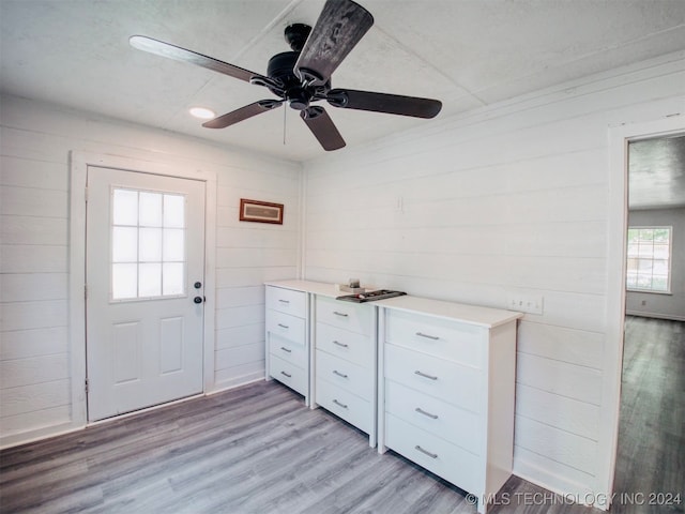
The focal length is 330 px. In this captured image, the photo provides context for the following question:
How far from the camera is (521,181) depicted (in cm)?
205

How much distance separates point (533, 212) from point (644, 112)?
0.67 metres

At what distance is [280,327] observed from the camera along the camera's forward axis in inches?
122

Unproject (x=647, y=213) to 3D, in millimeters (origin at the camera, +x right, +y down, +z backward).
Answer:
(6438, -917, -6906)

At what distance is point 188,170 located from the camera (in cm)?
290

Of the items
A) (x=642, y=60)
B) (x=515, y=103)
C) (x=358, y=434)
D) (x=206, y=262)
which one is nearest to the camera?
(x=642, y=60)

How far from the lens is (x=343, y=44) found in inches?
40.7

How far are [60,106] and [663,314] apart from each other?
10.1m

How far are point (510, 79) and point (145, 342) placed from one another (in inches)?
127

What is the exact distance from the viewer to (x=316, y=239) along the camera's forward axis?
3553 mm

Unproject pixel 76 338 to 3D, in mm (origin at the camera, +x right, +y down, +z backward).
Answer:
(-1959, 603, -2406)

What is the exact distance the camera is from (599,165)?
5.76 ft

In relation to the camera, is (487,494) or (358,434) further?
(358,434)

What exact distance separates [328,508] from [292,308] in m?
1.54

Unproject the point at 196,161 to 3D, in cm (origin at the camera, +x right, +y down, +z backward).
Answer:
(-132, -86, -295)

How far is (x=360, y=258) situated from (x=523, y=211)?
1.45 m

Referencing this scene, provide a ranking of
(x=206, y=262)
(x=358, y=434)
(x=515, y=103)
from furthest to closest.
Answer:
1. (x=206, y=262)
2. (x=358, y=434)
3. (x=515, y=103)

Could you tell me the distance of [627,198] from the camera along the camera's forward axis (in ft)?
5.61

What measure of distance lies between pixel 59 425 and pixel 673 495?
155 inches

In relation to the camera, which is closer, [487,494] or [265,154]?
[487,494]

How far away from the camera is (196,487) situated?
1882mm

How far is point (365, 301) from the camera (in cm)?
227

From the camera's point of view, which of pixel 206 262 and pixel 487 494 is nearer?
pixel 487 494
